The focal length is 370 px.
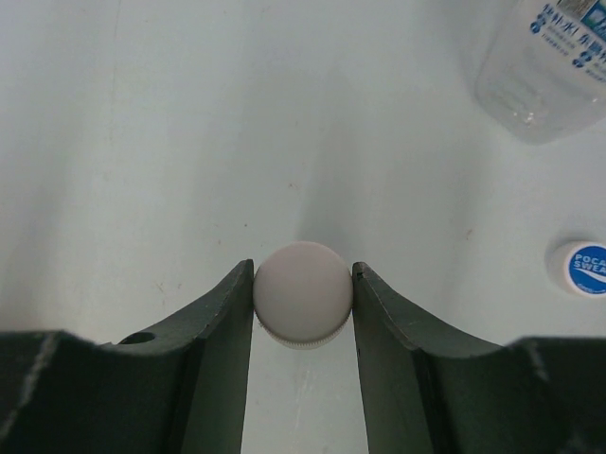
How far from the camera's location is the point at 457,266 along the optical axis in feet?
0.672

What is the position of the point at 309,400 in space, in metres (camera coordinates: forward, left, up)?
(0.211, -0.001, -0.098)

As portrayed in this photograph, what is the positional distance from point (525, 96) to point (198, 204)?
7.95 inches

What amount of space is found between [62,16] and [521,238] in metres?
0.338

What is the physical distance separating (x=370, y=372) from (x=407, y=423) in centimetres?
4.0

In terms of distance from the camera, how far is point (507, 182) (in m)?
0.205

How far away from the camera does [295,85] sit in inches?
9.05

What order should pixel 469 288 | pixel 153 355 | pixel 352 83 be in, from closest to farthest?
pixel 153 355
pixel 469 288
pixel 352 83

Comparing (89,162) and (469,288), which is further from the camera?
(89,162)

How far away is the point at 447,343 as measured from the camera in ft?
0.236

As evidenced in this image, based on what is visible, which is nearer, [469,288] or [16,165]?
[469,288]

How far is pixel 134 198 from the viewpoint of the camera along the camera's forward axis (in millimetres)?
240

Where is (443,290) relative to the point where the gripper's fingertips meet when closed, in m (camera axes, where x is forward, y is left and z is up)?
(0.055, -0.077, -0.017)

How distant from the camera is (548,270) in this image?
19.7cm

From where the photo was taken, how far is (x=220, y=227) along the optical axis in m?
0.229

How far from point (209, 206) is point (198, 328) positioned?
15.6 centimetres

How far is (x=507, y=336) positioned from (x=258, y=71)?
0.214m

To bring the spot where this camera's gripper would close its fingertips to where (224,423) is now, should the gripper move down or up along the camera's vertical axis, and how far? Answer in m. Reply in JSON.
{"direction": "down", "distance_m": 0.033}

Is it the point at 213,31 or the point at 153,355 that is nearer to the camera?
the point at 153,355

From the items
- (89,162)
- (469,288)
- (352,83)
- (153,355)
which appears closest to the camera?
(153,355)

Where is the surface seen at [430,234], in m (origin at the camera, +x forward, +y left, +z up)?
(0.209, -0.069, -0.003)

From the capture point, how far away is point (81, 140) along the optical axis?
250mm

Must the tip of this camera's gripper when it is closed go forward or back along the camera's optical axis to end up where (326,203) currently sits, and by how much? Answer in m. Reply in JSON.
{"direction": "forward", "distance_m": 0.070}

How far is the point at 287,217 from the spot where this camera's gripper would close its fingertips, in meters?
0.077

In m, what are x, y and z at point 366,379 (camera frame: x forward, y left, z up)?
(0.116, -0.019, -0.047)

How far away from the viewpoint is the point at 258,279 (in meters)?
0.146

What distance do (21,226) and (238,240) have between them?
15.6 centimetres
